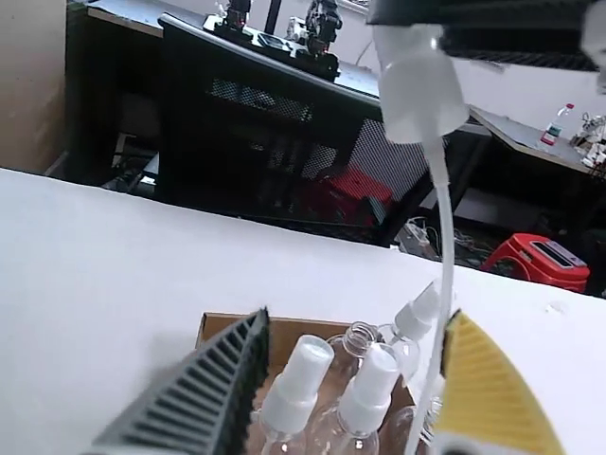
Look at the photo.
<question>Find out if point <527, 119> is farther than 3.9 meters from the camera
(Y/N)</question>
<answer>N</answer>
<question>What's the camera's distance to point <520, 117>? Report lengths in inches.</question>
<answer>93.1 inches, roughly.</answer>
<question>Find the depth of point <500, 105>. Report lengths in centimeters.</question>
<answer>Roughly 233.9 centimeters.</answer>
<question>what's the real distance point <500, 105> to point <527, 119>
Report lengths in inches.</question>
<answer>I'd say 7.2 inches.</answer>
